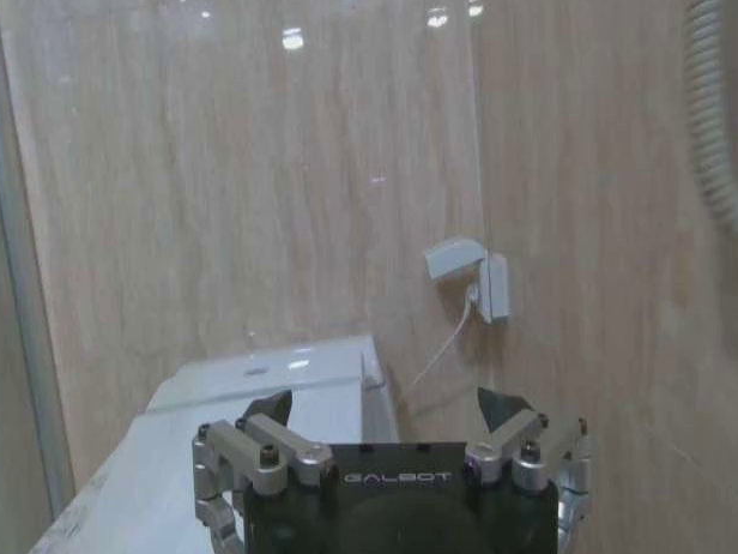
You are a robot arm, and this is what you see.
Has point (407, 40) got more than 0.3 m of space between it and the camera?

yes

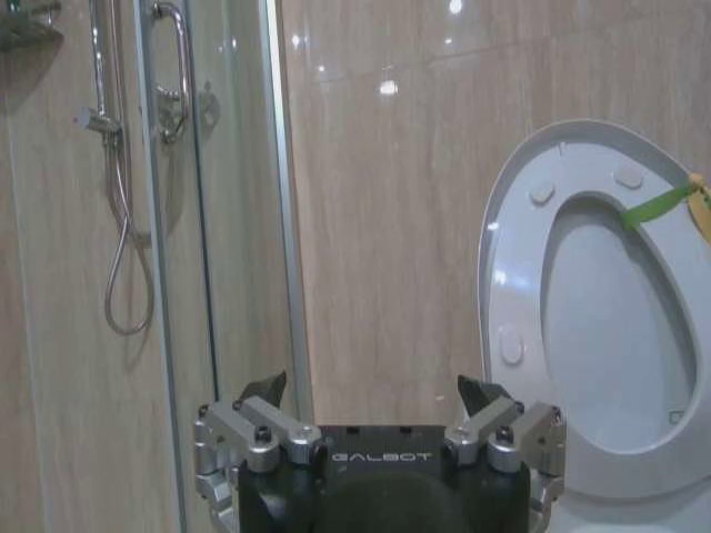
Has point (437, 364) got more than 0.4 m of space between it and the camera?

yes

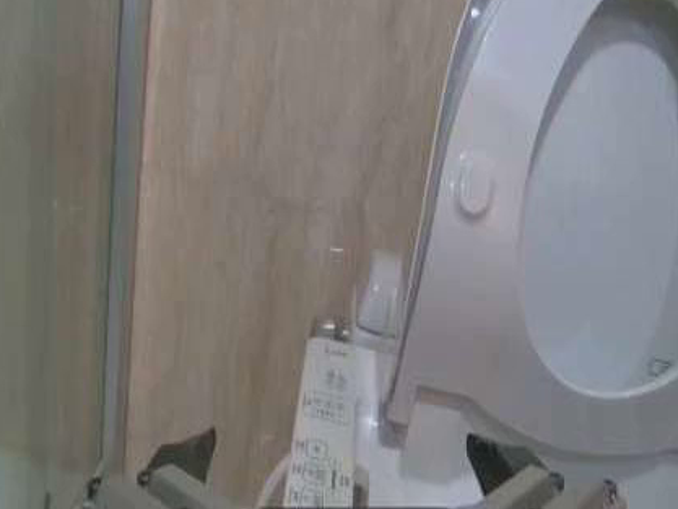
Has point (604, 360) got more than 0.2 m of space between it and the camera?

yes

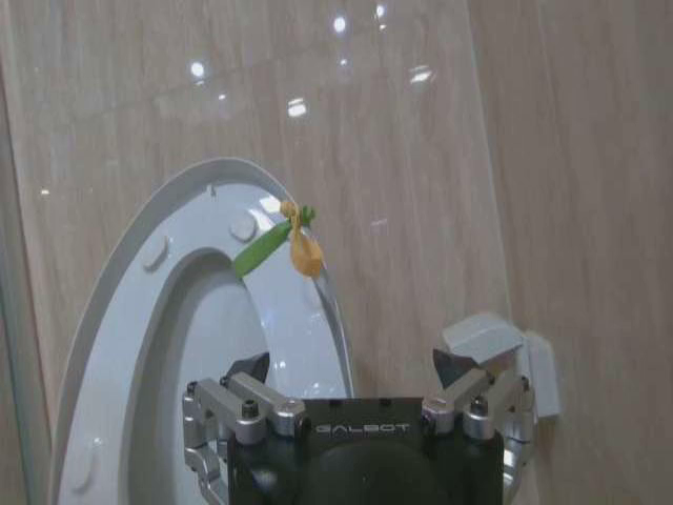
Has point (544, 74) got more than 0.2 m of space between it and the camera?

yes

